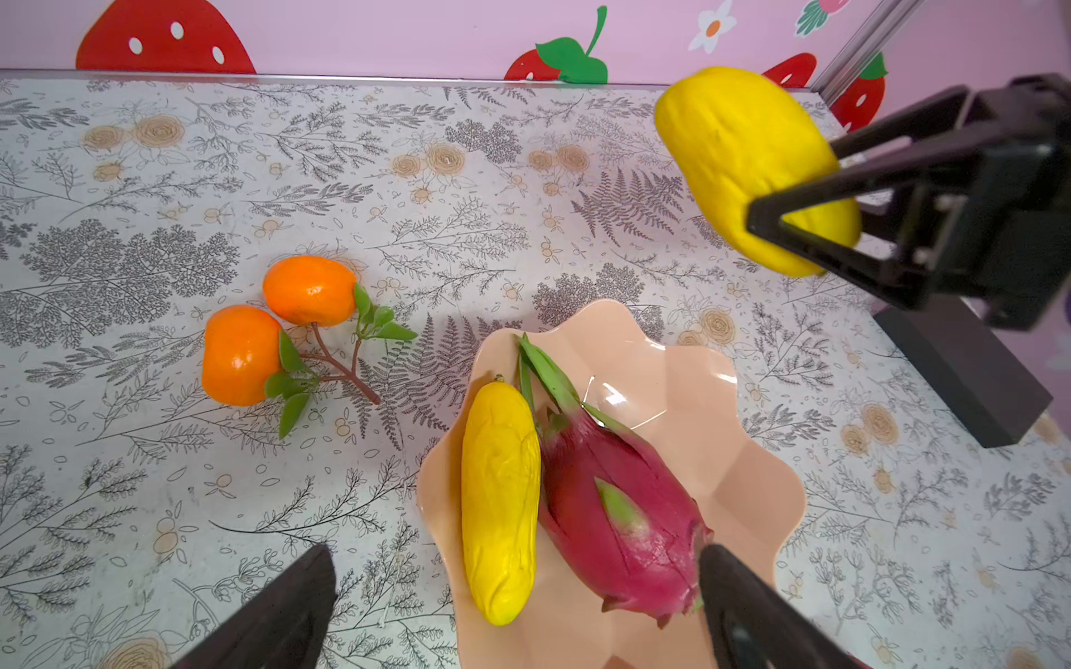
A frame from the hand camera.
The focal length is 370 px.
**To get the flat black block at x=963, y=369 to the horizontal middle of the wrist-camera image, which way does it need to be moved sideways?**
left

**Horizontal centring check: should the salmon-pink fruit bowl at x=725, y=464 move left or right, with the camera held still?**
left

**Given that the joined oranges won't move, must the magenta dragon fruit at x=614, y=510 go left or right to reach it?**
left

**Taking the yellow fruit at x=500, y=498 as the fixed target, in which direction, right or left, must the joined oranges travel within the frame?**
right

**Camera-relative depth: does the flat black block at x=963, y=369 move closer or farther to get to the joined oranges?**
closer

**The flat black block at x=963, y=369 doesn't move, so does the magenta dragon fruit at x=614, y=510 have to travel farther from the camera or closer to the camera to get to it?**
farther

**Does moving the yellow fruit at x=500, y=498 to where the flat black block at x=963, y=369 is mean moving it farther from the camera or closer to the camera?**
farther

